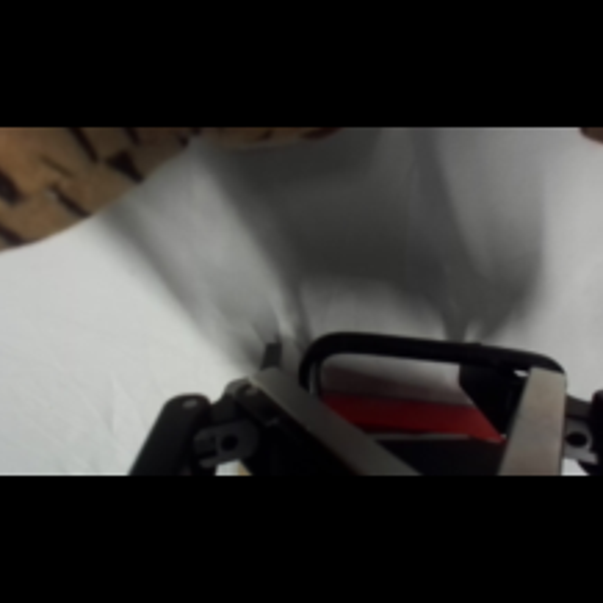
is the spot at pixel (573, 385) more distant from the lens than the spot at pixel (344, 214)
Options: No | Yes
Yes
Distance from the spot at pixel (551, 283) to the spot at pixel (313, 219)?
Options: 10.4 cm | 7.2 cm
10.4 cm
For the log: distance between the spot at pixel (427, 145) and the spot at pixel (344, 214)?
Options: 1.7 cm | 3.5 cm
3.5 cm
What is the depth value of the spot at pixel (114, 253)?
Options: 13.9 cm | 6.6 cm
13.9 cm
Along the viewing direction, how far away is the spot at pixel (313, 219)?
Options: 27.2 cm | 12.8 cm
12.8 cm
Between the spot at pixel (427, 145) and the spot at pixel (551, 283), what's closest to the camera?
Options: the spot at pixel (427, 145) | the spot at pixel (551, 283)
the spot at pixel (427, 145)
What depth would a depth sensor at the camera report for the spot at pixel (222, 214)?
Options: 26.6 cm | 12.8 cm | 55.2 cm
12.8 cm
